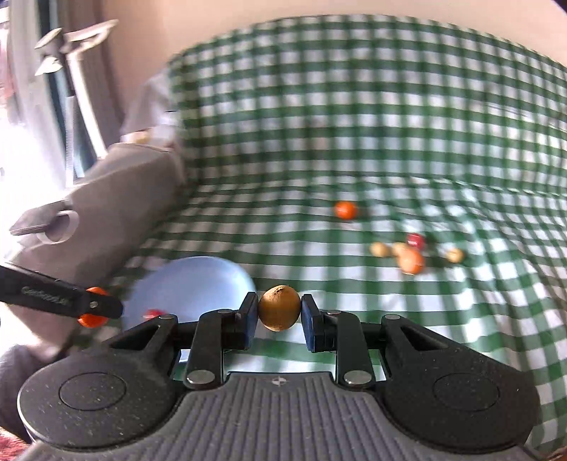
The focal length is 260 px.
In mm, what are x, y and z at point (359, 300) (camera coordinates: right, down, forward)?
(105, 96, 348)

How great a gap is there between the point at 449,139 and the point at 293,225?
17.47 inches

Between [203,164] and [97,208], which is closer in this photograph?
[97,208]

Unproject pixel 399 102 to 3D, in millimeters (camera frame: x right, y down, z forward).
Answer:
(275, -306, 536)

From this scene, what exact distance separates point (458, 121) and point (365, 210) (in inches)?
13.76

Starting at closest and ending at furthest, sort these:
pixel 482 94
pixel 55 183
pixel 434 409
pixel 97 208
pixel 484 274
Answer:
1. pixel 434 409
2. pixel 484 274
3. pixel 97 208
4. pixel 482 94
5. pixel 55 183

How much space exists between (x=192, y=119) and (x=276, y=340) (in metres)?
0.600

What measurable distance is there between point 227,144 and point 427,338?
26.58 inches

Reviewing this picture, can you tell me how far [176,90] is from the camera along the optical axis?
613 millimetres

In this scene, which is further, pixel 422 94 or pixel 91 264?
pixel 422 94

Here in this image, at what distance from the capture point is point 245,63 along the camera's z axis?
1.883ft

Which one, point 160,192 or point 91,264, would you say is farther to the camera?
point 160,192

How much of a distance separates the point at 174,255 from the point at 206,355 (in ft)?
1.441

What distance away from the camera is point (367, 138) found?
595 mm

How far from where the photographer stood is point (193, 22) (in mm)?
651

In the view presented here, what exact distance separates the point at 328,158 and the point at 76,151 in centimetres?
81.3

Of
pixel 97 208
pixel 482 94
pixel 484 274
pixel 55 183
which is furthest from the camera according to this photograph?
pixel 55 183

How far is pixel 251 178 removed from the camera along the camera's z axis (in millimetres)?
674

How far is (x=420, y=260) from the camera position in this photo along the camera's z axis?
1.171ft

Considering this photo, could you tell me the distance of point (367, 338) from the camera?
3.41 inches

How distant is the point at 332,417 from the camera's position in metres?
0.044

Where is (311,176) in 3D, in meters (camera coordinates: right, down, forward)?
(0.068, -0.132, 0.636)

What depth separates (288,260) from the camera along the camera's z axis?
0.432 metres
